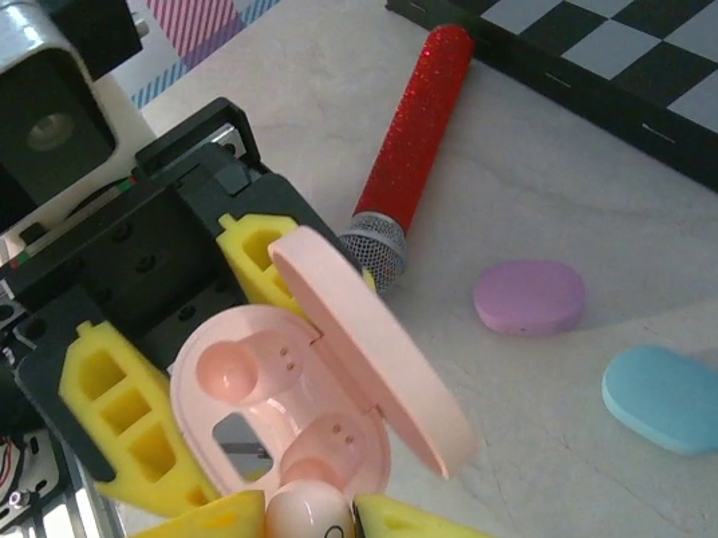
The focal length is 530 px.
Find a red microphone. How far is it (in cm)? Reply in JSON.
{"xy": [414, 134], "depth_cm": 36.7}
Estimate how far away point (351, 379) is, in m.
0.12
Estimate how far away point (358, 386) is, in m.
0.12
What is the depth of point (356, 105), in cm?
45.5
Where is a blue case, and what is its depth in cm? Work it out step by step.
Position in the image: (671, 398)
Opposite edges: (652, 440), (696, 361)
Span in pixels = √((696 − 652)² + (440 − 361)²) = 90 px
Actual span ≈ 4.4 cm
Depth = focal length × actual span ÷ span in pixels = 530 × 4.4 ÷ 90 = 25.9 cm
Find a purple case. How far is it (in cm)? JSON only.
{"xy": [529, 296], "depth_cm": 29.4}
